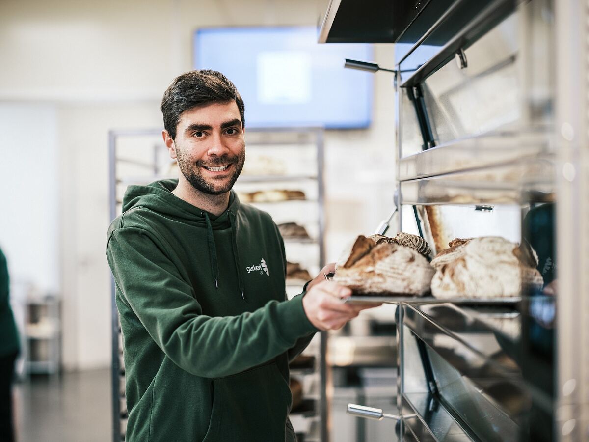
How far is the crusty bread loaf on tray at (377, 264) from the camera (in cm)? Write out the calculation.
Edges: (335, 270), (434, 272)
Physical size ≈ 17.7 cm
Apparent size = √((434 − 335)² + (272 − 270)²) = 99 px
Focal length ≈ 510 px
Depth = focal length × physical size ÷ apparent size = 510 × 17.7 ÷ 99 = 91.2 cm
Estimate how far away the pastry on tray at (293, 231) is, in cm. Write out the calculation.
Edges: (277, 225), (310, 238)
Physical size ≈ 21.6 cm
Apparent size = √((310 − 277)² + (238 − 225)²) = 35 px
Depth = focal length × physical size ÷ apparent size = 510 × 21.6 ÷ 35 = 314.7 cm
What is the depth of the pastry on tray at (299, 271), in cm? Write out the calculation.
Edges: (286, 272), (311, 276)
Physical size ≈ 15.3 cm
Apparent size = √((311 − 286)² + (276 − 272)²) = 25 px
Depth = focal length × physical size ÷ apparent size = 510 × 15.3 ÷ 25 = 312.1 cm
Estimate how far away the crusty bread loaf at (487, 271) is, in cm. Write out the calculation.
Edges: (431, 281), (543, 281)
Physical size ≈ 18.1 cm
Apparent size = 543 − 431 = 112 px
Depth = focal length × physical size ÷ apparent size = 510 × 18.1 ÷ 112 = 82.4 cm
